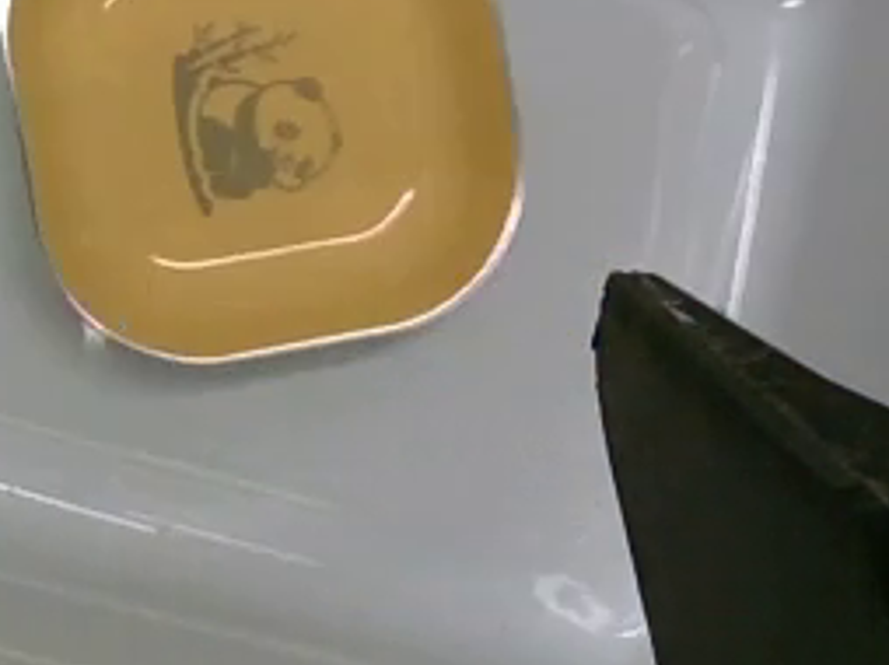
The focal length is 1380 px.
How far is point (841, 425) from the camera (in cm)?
9.7
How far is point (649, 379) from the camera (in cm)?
12.7
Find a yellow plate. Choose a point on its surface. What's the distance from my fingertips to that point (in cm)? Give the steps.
Where the fingertips would meet: pixel (210, 301), depth ≈ 14.9 cm
Yellow plate: pixel (253, 36), depth ≈ 42.3 cm
Ahead = object depth - fingertip depth = 42.3 - 14.9 = 27.4 cm
Right of the fingertips ≈ 0.3 cm
Down from the fingertips ≈ -5.0 cm
Distance = sqrt(ahead^2 + right^2 + down^2) = sqrt(27.4^2 + 0.3^2 + (-5.0)^2) = 27.9 cm
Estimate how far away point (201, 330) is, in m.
0.40
